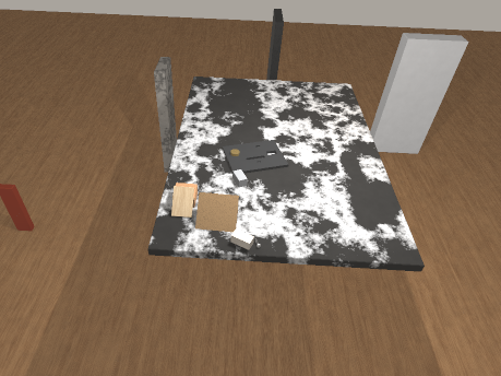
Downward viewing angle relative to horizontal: 42 degrees
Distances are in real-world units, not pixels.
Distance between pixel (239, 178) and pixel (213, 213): 18.0 centimetres
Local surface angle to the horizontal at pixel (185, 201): 44 degrees
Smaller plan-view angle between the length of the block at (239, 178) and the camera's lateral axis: 65 degrees
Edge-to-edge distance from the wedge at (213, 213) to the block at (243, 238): 1.1 centimetres
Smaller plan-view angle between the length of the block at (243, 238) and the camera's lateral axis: 27 degrees
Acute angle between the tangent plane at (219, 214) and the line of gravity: 51 degrees
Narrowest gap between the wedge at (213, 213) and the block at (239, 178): 11.1 centimetres
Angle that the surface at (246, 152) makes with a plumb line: 88 degrees
